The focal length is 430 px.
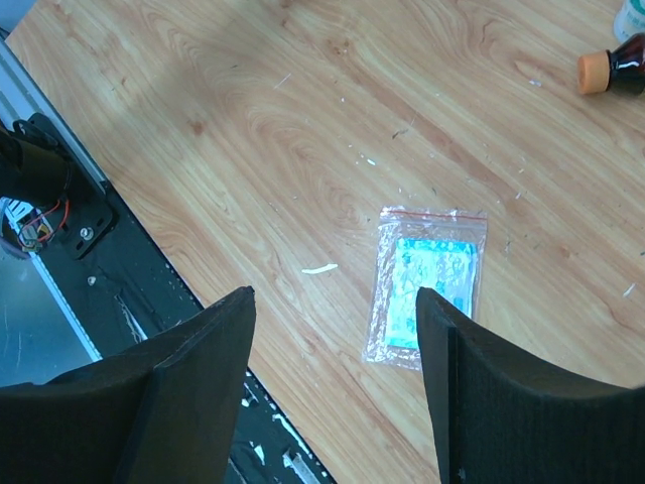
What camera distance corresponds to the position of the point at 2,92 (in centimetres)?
59.2

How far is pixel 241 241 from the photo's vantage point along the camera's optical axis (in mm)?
425

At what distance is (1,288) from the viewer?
530 millimetres

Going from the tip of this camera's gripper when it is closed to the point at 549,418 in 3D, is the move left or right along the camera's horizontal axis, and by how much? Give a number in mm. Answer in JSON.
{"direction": "right", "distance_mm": 21}

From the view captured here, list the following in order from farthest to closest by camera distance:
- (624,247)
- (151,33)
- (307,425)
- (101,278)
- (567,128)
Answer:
(151,33) > (101,278) > (307,425) > (567,128) > (624,247)

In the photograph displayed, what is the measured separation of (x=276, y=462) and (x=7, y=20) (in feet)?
2.306

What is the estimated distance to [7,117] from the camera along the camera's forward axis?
0.579m

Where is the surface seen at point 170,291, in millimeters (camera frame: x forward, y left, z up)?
(445, 151, -50)

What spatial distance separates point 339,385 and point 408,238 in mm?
138

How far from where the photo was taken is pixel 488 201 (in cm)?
34.6

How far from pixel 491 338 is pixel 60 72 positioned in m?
0.636

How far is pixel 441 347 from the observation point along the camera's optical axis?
10.2 cm

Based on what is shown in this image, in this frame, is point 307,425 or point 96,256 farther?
point 96,256

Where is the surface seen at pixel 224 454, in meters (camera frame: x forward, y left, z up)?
(0.115, 0.025, -0.055)

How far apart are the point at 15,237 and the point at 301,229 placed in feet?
1.211

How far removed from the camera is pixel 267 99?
1.447ft

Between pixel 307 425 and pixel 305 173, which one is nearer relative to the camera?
pixel 307 425

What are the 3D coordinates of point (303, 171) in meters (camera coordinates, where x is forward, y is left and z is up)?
(0.412, 0.017, 0.066)

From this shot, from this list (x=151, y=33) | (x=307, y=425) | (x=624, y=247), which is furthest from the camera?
(x=151, y=33)

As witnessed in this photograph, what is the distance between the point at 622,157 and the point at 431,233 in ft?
0.511

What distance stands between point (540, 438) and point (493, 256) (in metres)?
0.309

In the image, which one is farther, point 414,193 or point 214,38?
point 214,38

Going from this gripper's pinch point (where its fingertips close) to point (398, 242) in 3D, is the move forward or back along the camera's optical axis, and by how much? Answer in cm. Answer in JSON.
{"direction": "forward", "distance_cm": 21.5}

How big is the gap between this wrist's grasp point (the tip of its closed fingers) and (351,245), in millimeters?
236

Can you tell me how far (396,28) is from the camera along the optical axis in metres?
0.401

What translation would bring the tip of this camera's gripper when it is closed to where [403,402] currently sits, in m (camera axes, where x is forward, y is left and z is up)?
(0.197, -0.062, -0.111)

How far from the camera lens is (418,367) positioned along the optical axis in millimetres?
343
